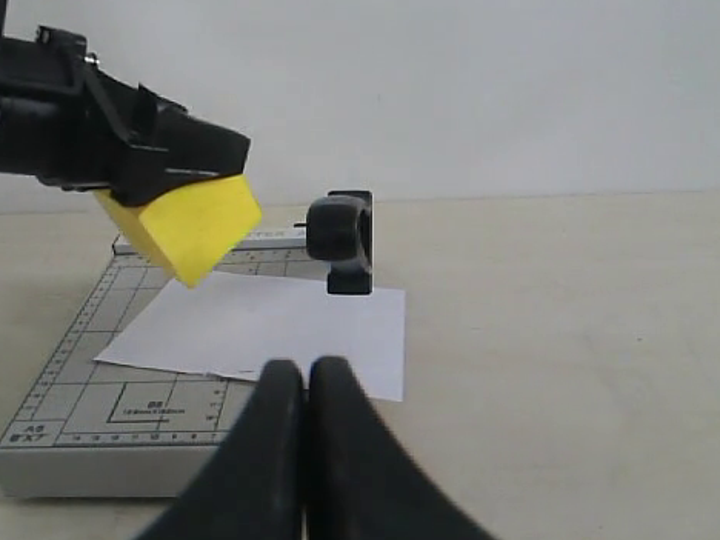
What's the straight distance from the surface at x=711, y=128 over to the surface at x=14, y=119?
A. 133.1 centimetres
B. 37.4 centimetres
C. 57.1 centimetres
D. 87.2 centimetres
C
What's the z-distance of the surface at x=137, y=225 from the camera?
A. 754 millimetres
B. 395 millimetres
B
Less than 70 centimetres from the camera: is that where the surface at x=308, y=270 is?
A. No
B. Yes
B
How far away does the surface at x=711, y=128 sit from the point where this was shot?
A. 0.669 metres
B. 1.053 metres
A
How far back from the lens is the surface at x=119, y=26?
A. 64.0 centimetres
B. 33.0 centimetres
A
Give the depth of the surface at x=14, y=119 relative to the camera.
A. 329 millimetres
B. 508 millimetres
A
